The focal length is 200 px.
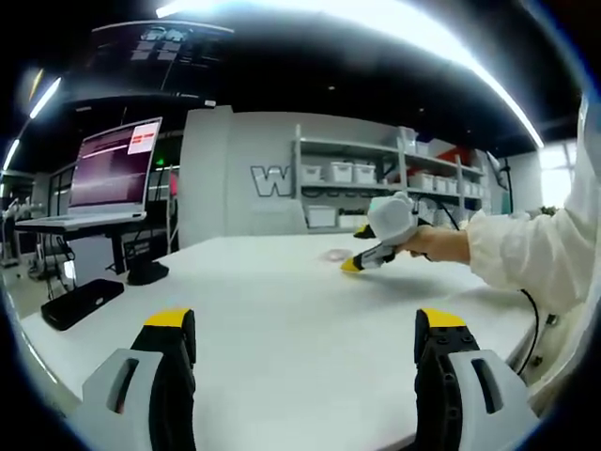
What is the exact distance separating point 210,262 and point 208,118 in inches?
118.63

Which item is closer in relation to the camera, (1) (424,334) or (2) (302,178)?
(1) (424,334)

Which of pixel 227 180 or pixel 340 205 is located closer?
pixel 227 180

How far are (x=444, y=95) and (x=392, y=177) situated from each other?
196.5 centimetres

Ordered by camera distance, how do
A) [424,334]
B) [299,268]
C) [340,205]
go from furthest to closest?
[340,205] > [299,268] > [424,334]

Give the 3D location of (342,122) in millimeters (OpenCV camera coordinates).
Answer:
(679, -1883, 3221)

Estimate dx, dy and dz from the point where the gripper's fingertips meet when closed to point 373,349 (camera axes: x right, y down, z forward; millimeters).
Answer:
(63, 59, 21)

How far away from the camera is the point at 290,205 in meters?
1.629

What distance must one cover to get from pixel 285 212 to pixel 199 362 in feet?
4.933

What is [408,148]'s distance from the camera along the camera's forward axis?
111.34 inches

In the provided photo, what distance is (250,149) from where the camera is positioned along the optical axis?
2.903 metres

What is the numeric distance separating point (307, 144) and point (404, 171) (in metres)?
1.518

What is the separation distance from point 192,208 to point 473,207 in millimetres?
5578

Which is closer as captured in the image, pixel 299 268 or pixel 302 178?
pixel 299 268

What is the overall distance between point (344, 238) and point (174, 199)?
2530 mm

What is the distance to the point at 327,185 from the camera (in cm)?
249.9

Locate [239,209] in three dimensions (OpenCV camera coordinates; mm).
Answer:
(-975, -265, 2884)

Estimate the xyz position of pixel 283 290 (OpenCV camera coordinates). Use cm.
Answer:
(-3.5, 10.2, 30.7)

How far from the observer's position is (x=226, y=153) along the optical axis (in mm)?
2675

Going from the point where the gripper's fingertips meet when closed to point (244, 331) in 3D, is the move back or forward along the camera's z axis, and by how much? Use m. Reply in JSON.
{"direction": "forward", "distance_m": 0.057}

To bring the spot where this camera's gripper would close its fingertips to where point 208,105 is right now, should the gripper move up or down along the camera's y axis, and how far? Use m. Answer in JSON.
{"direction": "up", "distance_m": 0.382}

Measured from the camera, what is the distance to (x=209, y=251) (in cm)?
67.8

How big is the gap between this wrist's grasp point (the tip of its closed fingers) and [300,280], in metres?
0.242

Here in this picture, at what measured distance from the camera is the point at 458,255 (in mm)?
238

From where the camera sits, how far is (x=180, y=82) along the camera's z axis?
35.6cm

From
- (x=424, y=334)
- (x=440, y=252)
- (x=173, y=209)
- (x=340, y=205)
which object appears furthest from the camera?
(x=340, y=205)

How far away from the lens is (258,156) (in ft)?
9.641
